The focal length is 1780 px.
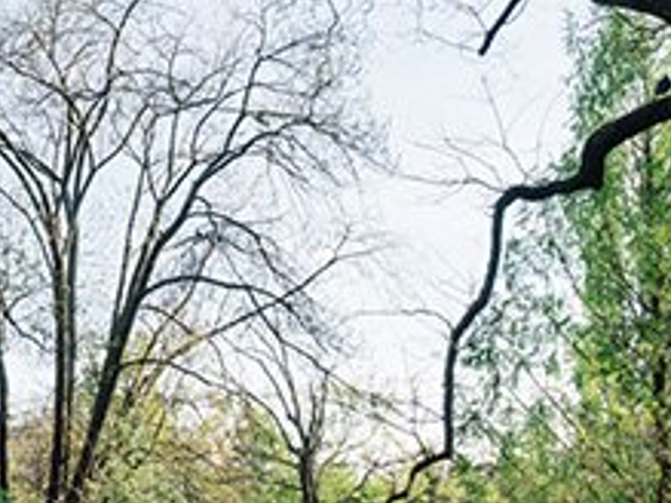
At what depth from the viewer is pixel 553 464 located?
2894cm

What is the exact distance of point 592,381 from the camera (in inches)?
1173

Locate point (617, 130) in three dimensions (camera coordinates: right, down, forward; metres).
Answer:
(1.33, -0.57, 8.79)

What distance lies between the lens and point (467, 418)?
396 inches

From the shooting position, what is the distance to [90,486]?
34076mm

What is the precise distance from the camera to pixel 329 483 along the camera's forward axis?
53.7m

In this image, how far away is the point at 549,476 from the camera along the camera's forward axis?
2626 centimetres

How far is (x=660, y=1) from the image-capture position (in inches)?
351

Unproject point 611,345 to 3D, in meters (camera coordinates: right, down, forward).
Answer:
(4.47, 1.56, 29.90)

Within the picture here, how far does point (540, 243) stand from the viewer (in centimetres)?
3376

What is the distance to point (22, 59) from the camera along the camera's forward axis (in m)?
33.0
